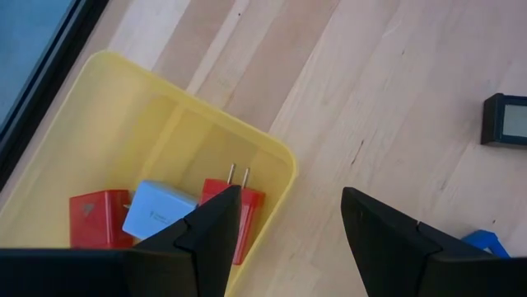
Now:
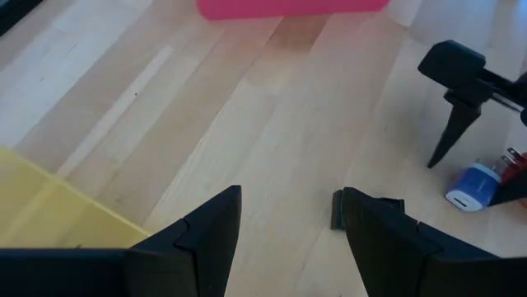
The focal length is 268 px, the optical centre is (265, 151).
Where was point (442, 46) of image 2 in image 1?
moved
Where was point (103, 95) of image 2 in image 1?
[210, 20]
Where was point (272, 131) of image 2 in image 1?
[397, 33]
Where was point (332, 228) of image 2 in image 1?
[482, 142]
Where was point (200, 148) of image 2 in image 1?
[313, 62]
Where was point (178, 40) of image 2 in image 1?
out of view
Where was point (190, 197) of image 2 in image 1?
[306, 114]
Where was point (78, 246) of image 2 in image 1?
[208, 163]
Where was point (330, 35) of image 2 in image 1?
out of view
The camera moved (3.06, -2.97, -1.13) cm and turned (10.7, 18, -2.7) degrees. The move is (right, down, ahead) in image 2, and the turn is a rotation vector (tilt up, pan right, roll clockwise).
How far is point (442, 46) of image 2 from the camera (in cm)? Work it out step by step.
Same point in image 1: it moved, so can't triangulate
Depth ≈ 21.0 cm
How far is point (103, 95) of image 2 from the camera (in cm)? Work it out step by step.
Same point in image 1: (210, 20)
Lens distortion: small
Corrected for the turn = (210, 20) rotated by (-10.7, -18, 2.7) degrees = (127, 62)
Parallax in y = 62 - 95 = -33 px
Pixels from centre = 62 - 151 = -89 px
Depth = (focal length * move down - pixels from centre * move ahead) / parallax = (268 * (-2.97) - (-89) * (-1.13)) / (-33) = (-795.96 - 100.57) / (-33) = -896.53 / (-33) = 27.2 cm
